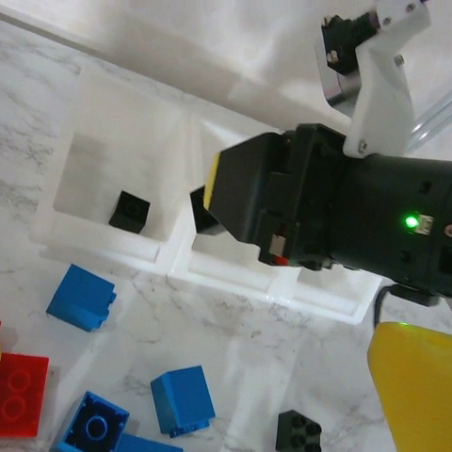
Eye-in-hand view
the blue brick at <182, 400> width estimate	0.04m
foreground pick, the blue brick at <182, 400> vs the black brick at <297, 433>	The blue brick
